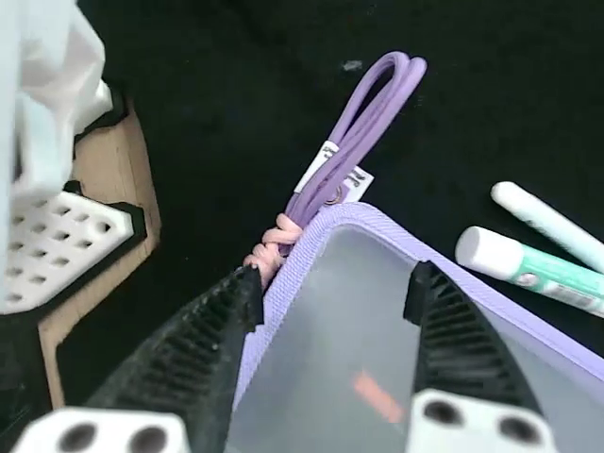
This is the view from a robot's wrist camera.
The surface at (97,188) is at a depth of 20.0 centimetres.
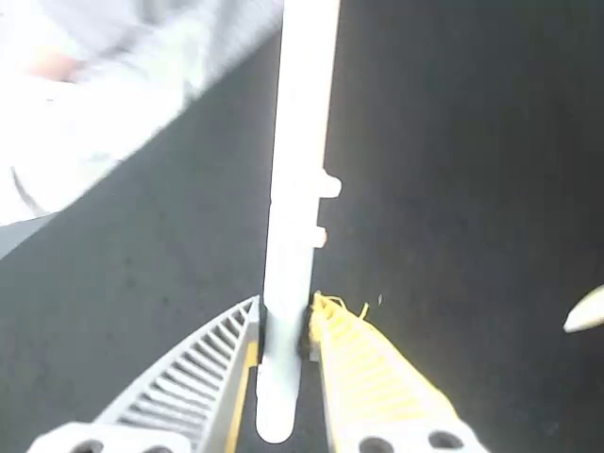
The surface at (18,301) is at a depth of 38.4 centimetres.
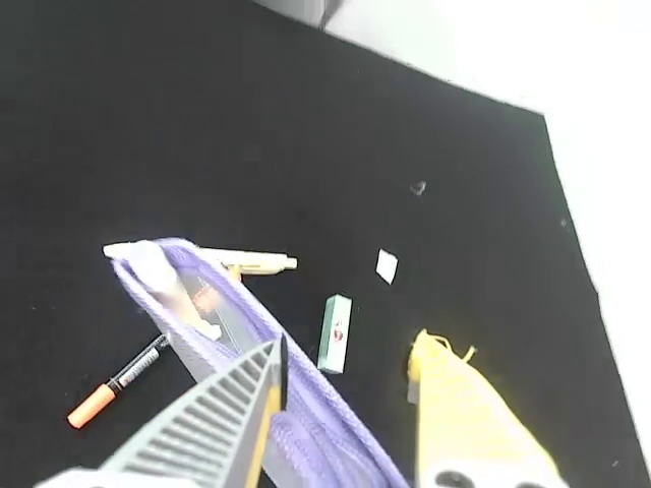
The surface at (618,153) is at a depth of 63.4 centimetres.
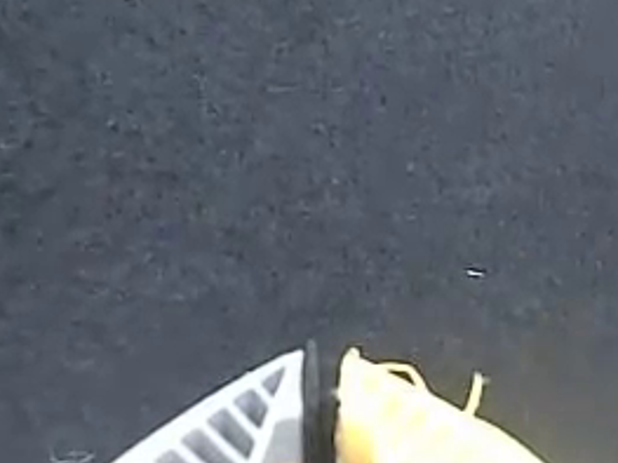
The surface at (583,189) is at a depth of 24.1 centimetres.
